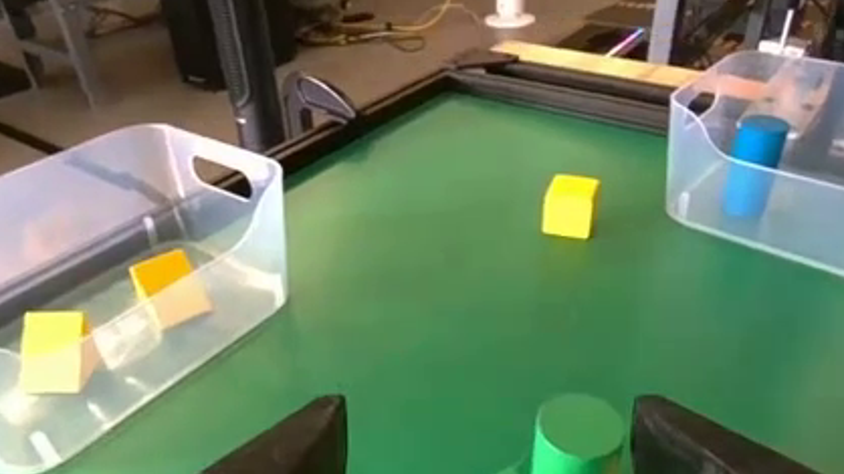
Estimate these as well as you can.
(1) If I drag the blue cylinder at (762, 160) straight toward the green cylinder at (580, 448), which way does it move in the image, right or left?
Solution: left
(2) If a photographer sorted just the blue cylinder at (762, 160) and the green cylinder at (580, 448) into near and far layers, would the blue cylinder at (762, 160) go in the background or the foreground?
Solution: the background
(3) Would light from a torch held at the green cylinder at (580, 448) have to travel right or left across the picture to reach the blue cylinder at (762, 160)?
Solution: right
